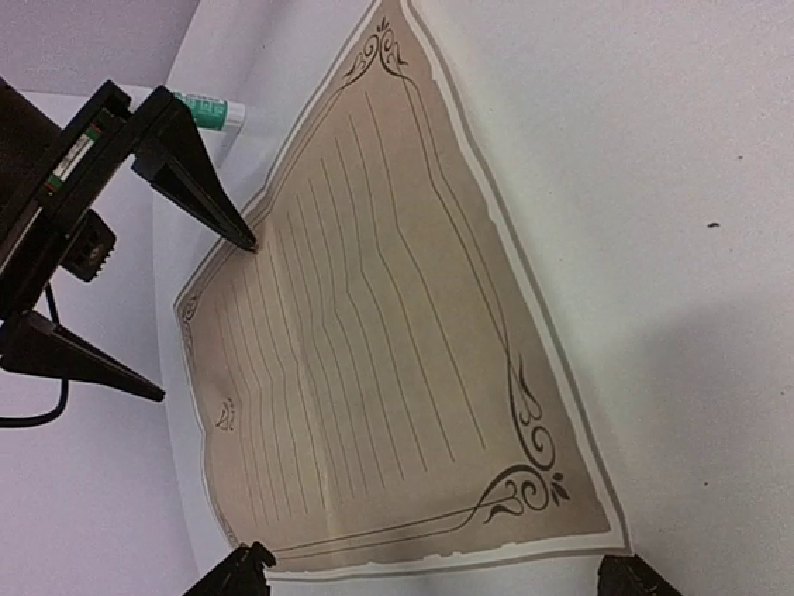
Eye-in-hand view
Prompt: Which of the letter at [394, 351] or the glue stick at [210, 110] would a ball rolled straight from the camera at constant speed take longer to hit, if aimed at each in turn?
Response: the glue stick

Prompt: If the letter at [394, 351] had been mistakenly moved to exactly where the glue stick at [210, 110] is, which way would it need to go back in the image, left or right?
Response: right

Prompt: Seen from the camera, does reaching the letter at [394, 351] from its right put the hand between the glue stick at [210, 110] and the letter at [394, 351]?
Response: no

